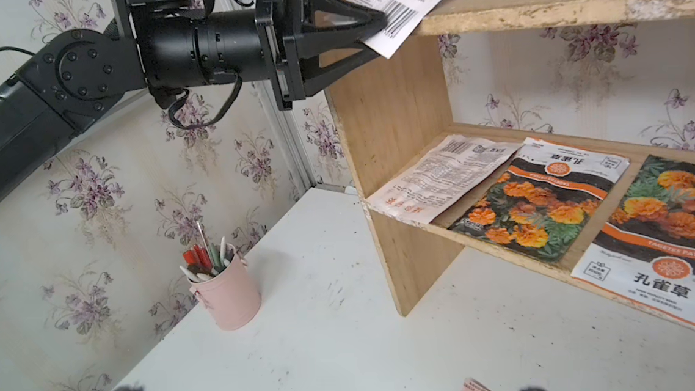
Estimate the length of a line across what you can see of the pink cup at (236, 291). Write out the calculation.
Physical size: about 9.1 cm
Edges: (208, 311), (253, 280)
Apparent size = sqrt((253 - 208)^2 + (311 - 280)^2) = 55 px
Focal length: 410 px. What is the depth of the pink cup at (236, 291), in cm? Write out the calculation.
Depth = focal length * physical size / apparent size = 410 * 9.1 / 55 = 67.8 cm
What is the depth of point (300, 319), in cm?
71.0
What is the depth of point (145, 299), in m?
0.827
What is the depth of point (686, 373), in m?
0.454
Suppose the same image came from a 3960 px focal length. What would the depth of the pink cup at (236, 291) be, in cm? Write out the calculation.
Depth = focal length * physical size / apparent size = 3960 * 9.1 / 55 = 655.2 cm
